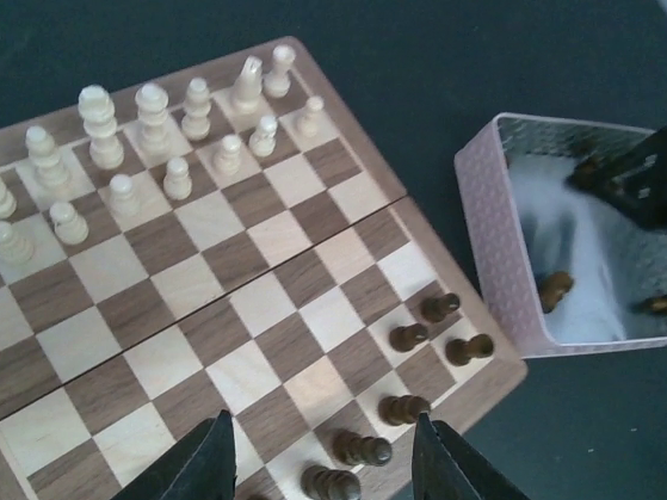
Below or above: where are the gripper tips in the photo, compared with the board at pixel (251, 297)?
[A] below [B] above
[A] below
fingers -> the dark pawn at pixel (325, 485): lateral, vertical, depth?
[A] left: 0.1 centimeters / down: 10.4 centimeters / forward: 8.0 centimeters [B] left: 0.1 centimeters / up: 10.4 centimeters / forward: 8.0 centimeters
[A] left: 0.1 centimeters / down: 10.4 centimeters / forward: 8.0 centimeters
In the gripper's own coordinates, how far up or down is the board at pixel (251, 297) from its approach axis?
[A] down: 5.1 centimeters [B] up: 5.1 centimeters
[A] down: 5.1 centimeters
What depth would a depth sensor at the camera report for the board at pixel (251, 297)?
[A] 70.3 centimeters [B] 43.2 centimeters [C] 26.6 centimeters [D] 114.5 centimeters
[C] 26.6 centimeters
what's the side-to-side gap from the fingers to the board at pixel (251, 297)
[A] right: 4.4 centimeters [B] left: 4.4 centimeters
[B] left: 4.4 centimeters
